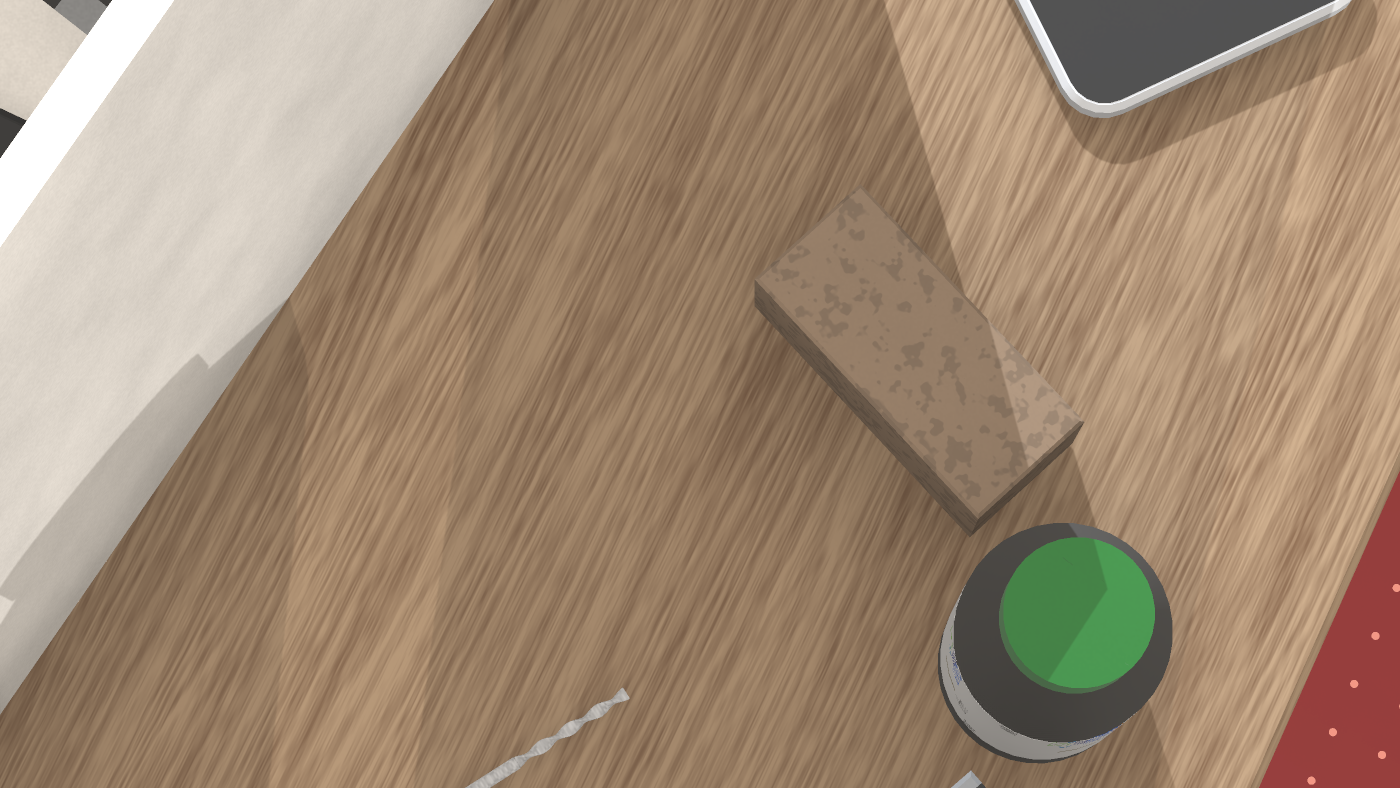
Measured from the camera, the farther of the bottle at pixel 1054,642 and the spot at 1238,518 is the spot at 1238,518.
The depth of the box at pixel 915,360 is 32.5 inches.
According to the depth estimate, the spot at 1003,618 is 28.9 inches from the camera.
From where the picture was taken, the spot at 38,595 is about 32.1 inches away.
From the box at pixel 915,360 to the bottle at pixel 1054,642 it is 4.3 inches.
